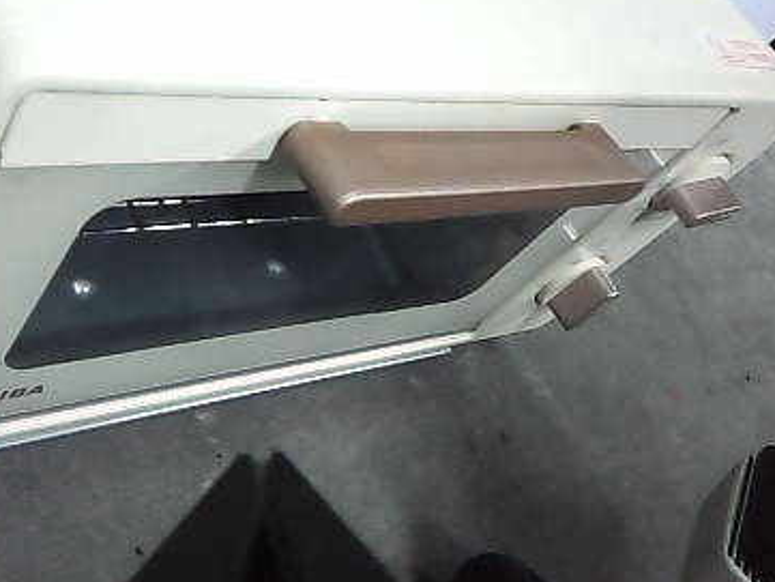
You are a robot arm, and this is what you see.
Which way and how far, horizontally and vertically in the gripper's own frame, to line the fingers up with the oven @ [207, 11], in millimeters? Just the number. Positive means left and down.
(+14, -42)

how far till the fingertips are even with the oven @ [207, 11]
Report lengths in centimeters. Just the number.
13.2

